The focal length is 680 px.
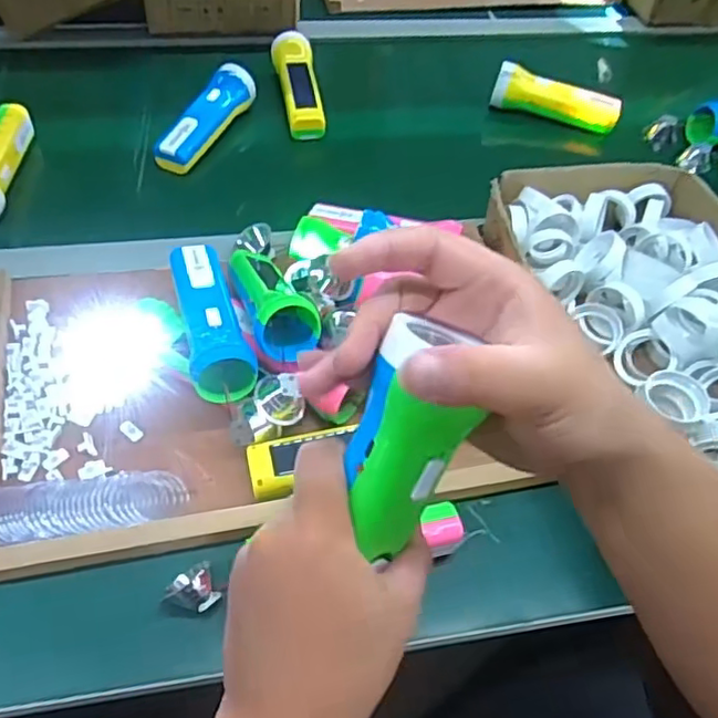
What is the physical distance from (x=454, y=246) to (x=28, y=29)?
0.889 m

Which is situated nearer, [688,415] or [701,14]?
[688,415]

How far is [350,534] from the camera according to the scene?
0.275 meters

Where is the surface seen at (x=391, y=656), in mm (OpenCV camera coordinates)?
(13, 125, 277)

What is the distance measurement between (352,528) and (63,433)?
0.353 m

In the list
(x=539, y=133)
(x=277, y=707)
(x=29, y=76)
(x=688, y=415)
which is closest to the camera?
(x=277, y=707)

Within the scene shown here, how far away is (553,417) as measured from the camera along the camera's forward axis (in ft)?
0.840

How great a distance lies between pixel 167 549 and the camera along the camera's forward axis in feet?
1.596

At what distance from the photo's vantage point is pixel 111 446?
532mm

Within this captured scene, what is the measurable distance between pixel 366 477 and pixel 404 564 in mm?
51

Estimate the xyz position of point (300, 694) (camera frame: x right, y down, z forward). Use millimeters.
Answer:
(-23, 129, 252)

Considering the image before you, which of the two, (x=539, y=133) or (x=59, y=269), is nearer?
(x=59, y=269)

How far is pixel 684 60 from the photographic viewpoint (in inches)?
44.15

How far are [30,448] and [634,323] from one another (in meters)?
0.531

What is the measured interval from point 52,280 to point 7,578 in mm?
290

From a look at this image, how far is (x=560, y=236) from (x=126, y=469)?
1.478 ft

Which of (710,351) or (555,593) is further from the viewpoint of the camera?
(710,351)

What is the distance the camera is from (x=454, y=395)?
242 millimetres

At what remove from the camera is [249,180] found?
2.876ft

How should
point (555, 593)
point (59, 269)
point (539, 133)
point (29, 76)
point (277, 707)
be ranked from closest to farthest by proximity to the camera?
1. point (277, 707)
2. point (555, 593)
3. point (59, 269)
4. point (539, 133)
5. point (29, 76)

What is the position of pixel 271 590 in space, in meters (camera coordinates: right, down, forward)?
(-0.035, 0.094, 0.267)

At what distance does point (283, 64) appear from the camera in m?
0.879

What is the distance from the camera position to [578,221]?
0.682 m
